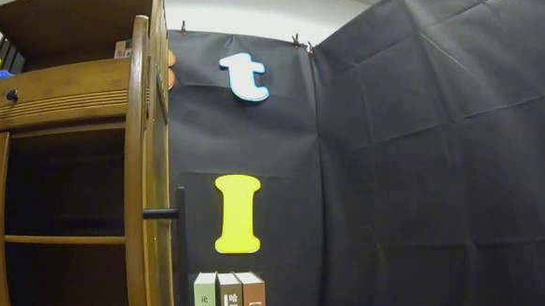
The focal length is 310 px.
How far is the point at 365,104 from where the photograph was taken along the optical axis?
1098 mm

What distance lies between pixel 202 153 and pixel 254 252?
1.556 ft

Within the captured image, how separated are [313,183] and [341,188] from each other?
0.428ft

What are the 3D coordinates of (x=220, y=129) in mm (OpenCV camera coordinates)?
(-204, -107, 1175)

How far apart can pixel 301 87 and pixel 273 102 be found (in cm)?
18.4

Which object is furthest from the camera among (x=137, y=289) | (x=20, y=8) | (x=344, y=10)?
(x=344, y=10)

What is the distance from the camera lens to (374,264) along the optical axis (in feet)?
3.026

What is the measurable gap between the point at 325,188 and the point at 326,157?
14.4cm

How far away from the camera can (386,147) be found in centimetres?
98.3

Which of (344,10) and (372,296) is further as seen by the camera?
(344,10)

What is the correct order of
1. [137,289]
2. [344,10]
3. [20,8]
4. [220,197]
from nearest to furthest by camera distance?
[137,289] → [20,8] → [220,197] → [344,10]

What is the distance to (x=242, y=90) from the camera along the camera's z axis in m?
1.249

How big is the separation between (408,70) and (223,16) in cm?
123.9

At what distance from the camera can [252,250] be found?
106.8 cm

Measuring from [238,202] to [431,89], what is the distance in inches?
32.47

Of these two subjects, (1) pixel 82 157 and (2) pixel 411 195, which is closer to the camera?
(1) pixel 82 157

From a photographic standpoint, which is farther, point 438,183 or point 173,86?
point 173,86

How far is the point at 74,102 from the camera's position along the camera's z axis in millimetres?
469

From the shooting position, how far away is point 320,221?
1184 millimetres

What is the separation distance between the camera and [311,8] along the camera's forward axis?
6.453 feet

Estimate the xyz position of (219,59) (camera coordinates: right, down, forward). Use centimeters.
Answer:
(-22.0, -49.7, 130.5)

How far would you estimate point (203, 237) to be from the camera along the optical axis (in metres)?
1.033

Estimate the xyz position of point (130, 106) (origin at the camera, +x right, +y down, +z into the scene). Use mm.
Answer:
(-105, -44, 208)
